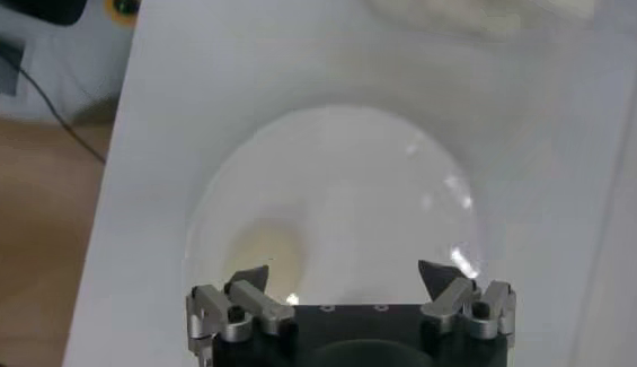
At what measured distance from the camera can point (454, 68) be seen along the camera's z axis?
1.382 feet

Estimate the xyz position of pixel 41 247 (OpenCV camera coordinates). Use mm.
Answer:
(-740, 172, 1015)

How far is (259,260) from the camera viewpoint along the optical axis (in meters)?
0.382

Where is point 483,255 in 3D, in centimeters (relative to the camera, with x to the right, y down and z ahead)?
(19.9, 8.7, 44.4)

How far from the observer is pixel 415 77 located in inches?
16.21

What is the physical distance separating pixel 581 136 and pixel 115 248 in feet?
1.809

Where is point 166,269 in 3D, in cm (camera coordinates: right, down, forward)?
(-14.8, 8.4, 36.8)

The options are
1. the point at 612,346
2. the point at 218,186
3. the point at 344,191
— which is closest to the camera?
the point at 218,186

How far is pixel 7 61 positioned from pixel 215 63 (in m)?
0.685

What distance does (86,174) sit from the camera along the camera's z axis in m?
1.024

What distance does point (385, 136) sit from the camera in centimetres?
39.0

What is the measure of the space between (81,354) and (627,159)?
673 mm

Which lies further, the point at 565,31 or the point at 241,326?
the point at 565,31

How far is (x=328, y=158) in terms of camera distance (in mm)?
388

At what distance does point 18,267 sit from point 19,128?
365 millimetres

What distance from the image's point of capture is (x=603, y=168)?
1.553ft

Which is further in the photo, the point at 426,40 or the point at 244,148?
the point at 426,40

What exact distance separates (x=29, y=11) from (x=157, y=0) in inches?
24.67

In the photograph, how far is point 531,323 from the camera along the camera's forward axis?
0.467 meters

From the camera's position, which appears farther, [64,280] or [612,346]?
[64,280]

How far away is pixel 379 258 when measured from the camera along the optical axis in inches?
16.20

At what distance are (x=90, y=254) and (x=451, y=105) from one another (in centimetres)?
40.3

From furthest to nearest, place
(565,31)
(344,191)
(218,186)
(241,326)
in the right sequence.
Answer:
(565,31)
(344,191)
(218,186)
(241,326)
